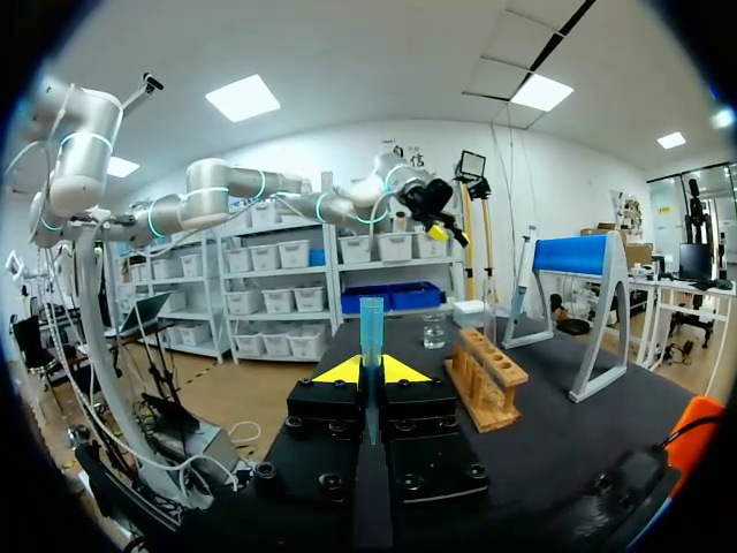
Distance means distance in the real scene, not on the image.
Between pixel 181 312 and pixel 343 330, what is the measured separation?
8.828 feet

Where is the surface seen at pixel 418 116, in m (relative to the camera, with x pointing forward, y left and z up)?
(2.434, -0.534, 1.815)

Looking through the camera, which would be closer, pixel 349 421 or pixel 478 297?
pixel 349 421

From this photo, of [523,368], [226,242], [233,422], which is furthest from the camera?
[226,242]

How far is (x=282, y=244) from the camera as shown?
2.033 m

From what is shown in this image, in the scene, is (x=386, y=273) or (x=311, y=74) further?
(x=386, y=273)

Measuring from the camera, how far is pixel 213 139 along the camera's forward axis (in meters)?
2.260

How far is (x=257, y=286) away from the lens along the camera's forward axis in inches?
103.27

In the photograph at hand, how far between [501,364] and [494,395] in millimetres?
72

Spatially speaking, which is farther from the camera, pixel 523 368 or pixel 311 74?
pixel 311 74

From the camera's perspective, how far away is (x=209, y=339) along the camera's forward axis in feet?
8.062

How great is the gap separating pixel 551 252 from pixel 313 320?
2.375 meters

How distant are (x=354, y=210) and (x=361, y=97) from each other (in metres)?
2.088

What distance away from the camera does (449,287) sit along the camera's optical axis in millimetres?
2577

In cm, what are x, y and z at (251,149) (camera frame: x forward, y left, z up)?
(258.4, 157.7, 156.9)

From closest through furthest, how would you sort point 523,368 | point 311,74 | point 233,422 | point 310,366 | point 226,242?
point 523,368, point 233,422, point 311,74, point 310,366, point 226,242

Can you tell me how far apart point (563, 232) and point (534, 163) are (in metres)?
0.994

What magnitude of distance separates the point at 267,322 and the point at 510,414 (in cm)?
264.1

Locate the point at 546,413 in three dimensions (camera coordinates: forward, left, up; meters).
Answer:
(0.253, -0.265, -0.219)

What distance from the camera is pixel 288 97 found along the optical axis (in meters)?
1.852

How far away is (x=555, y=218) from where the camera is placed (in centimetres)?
248.4

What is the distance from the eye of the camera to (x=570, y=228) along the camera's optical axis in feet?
8.126

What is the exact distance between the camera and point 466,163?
1.758 m
